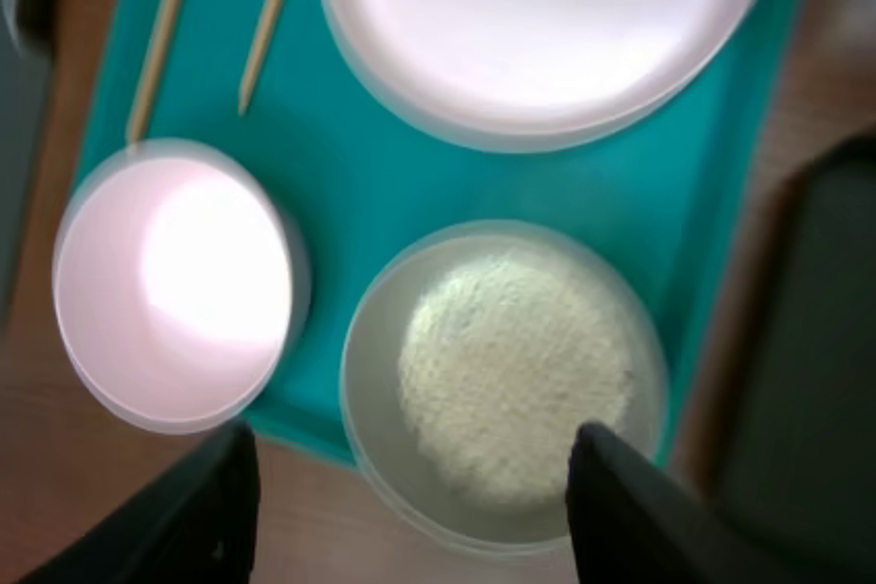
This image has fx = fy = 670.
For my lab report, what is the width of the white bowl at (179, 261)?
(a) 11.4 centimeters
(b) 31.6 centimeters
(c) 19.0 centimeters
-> a
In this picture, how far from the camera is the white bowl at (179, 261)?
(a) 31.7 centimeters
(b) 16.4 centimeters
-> a
